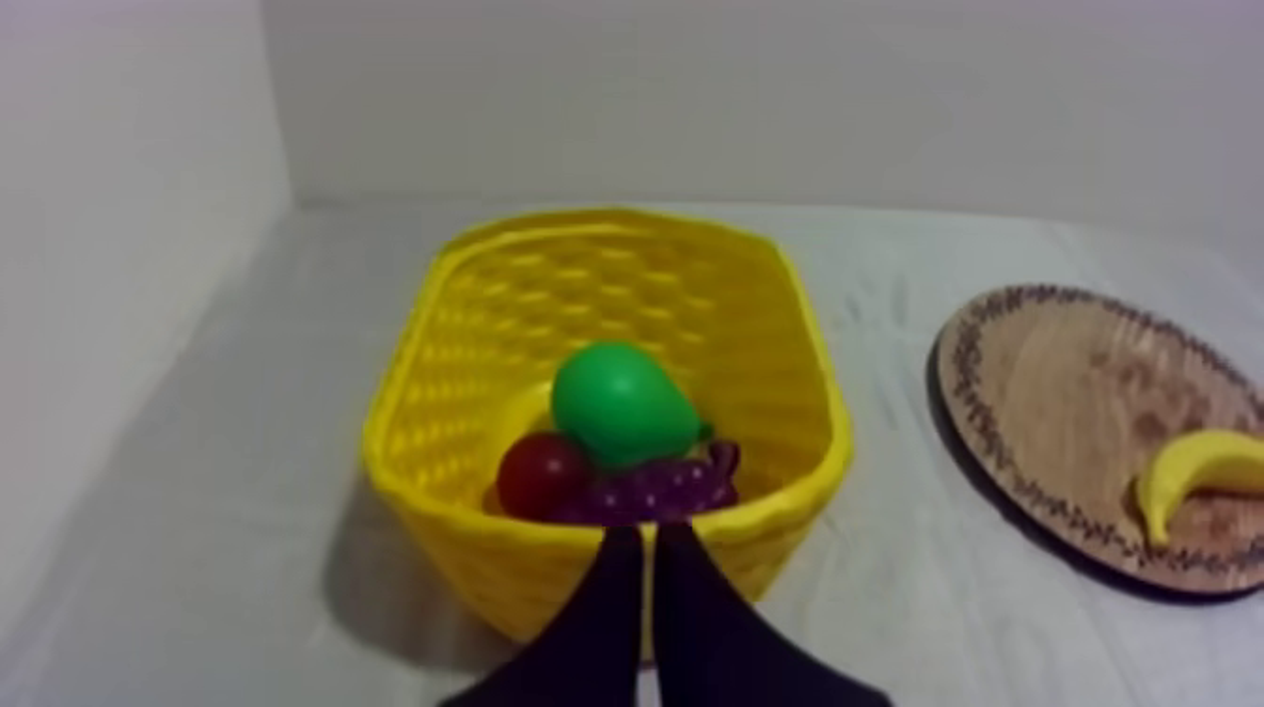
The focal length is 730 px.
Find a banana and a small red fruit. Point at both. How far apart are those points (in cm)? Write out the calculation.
Banana: at (1208, 459), depth ≈ 32.9 cm
Small red fruit: at (546, 474), depth ≈ 32.3 cm
Difference across the image ≈ 38.2 cm
Depth difference = 32.9 − 32.3 = 0.6 cm
Straight-line distance = √(difference across the image² + depth difference²) = √(38.2² + 0.6²) = 38.2 cm
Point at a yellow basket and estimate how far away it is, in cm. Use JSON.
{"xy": [550, 281], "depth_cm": 39.9}
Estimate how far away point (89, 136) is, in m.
0.351
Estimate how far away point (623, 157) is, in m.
0.634
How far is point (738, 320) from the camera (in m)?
0.381
